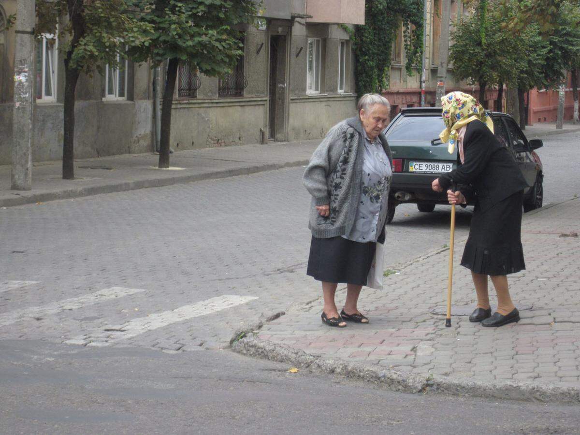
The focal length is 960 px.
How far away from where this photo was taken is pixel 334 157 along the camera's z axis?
6602 millimetres

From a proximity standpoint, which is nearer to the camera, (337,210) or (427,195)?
(337,210)

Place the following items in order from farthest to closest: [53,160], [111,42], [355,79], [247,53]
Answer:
1. [355,79]
2. [247,53]
3. [53,160]
4. [111,42]

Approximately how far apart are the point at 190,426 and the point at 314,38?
28.1 m

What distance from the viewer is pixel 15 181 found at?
15.0 meters

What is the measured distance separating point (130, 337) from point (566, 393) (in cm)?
305

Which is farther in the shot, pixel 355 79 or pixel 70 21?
pixel 355 79

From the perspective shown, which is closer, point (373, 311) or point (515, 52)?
point (373, 311)

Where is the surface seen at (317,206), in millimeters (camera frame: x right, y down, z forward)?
(192, -75, 6652)

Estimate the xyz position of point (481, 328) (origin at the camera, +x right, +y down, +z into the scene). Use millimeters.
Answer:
(1331, 772, 6699)

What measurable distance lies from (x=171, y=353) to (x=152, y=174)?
12.3m

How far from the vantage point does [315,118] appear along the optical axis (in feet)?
105

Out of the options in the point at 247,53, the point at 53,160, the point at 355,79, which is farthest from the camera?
the point at 355,79

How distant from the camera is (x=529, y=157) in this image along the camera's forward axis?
1434cm

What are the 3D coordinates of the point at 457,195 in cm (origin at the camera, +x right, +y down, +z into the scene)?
(115, -15, 658)

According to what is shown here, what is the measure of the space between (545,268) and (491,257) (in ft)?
9.08

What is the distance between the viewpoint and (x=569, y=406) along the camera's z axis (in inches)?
203

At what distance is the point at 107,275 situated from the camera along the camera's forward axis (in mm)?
9133

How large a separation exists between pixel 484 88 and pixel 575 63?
6720 millimetres

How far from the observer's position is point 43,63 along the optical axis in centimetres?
2009

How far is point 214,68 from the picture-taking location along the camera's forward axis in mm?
18719

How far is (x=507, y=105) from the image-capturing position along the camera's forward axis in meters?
44.1

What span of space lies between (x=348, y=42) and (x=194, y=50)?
16.2 metres
